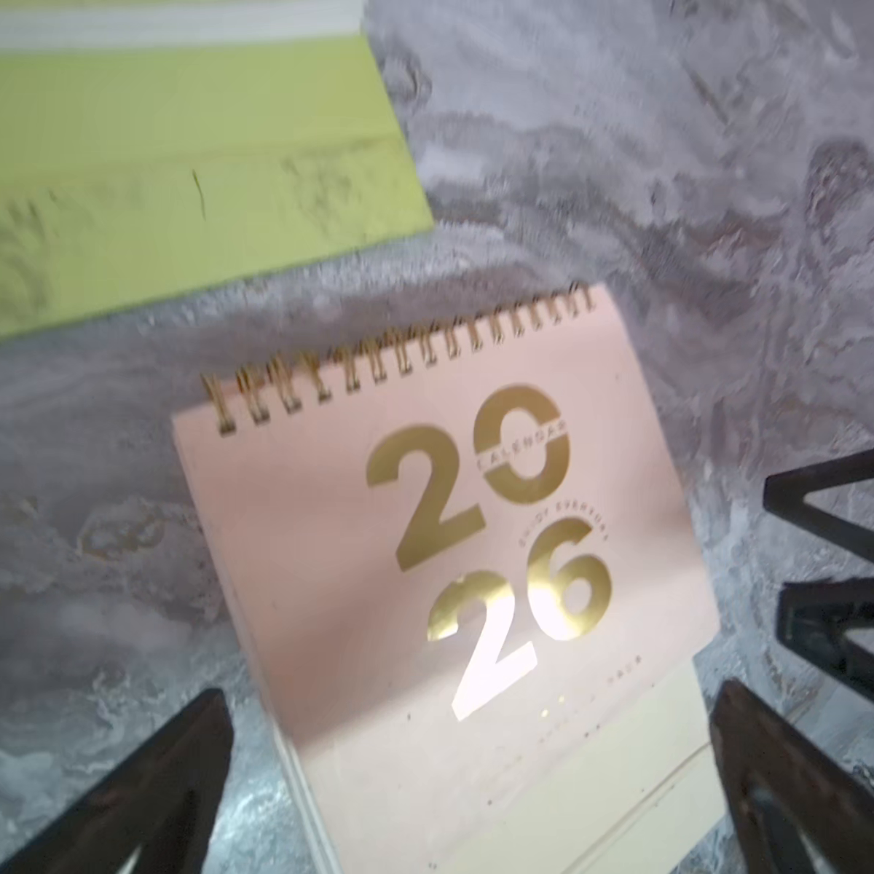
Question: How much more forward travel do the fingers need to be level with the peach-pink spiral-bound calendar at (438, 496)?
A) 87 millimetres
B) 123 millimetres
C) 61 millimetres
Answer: C

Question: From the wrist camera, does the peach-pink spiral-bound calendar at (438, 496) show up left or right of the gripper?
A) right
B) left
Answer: B

